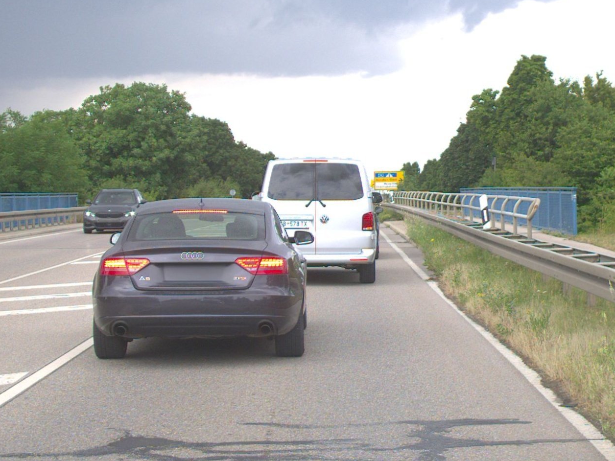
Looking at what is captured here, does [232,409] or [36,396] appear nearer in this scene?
[232,409]

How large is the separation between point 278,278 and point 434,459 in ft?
15.1

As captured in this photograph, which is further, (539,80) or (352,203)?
(539,80)

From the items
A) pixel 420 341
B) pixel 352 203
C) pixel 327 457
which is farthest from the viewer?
pixel 352 203

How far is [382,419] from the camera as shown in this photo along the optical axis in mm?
11070

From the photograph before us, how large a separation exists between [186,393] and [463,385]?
210 centimetres

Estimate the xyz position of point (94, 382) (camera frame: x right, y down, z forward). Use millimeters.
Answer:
(-1662, 1184, 13186)

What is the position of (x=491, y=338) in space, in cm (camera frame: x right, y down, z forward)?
(182, 106, 1650)

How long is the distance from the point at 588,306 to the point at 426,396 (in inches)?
228

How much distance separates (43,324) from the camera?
18746 millimetres

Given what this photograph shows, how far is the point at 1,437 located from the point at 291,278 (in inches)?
166

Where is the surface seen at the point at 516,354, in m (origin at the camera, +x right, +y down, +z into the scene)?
(1.87, 1.10, 14.92)

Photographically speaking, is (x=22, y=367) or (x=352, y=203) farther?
(x=352, y=203)

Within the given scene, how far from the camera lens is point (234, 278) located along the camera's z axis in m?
13.9

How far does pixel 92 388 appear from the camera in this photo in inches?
504

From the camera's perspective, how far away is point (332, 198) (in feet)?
83.3

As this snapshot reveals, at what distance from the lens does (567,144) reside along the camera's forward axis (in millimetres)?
77478

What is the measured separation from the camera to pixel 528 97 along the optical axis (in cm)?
7787

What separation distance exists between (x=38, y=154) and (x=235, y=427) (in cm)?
6138

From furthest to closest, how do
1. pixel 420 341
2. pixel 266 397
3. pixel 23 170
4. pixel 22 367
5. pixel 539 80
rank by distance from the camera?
pixel 539 80 → pixel 23 170 → pixel 420 341 → pixel 22 367 → pixel 266 397

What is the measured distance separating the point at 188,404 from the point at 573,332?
4.50m

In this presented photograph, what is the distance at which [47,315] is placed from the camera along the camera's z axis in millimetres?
20032

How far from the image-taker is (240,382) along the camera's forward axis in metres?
13.0
